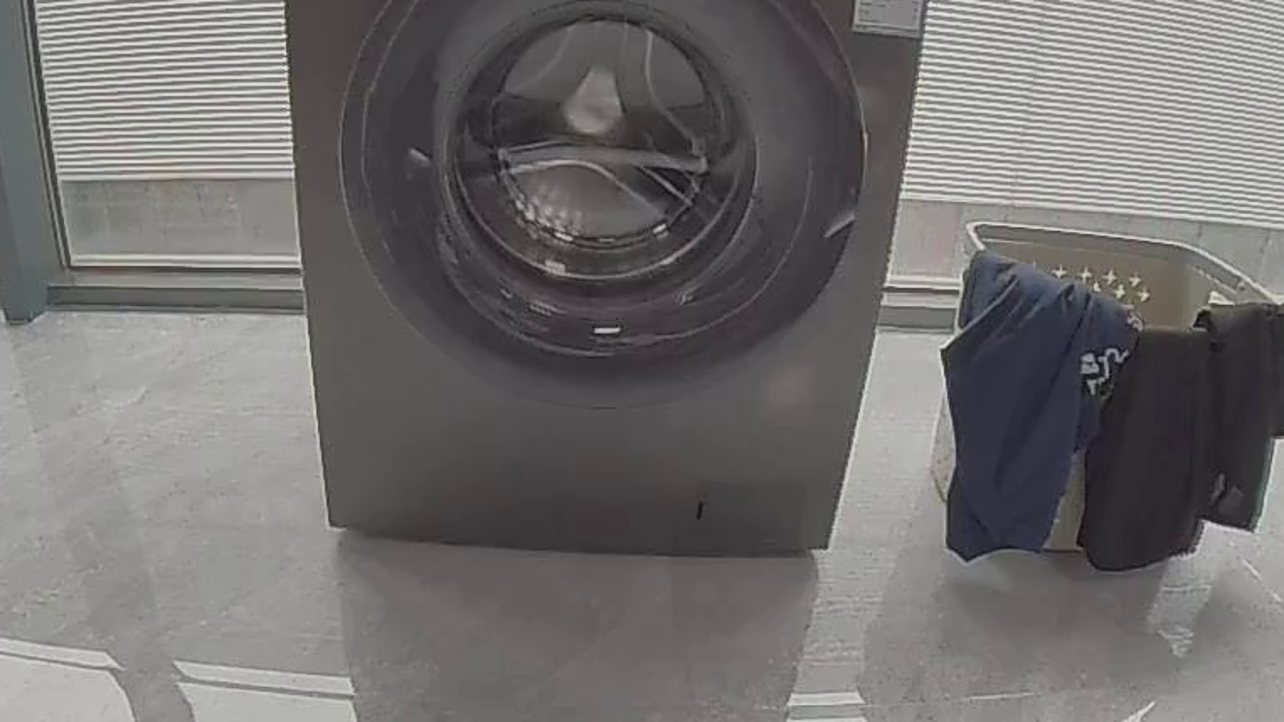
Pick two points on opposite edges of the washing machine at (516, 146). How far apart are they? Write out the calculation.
True span ≈ 58.2 cm
Edge pixels: (296, 143), (904, 154)
Span in pixels = sqrt((904 - 296)^2 + (154 - 143)^2) = 608 px
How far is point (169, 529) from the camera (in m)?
1.040
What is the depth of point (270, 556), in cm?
100.1
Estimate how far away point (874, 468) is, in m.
1.185
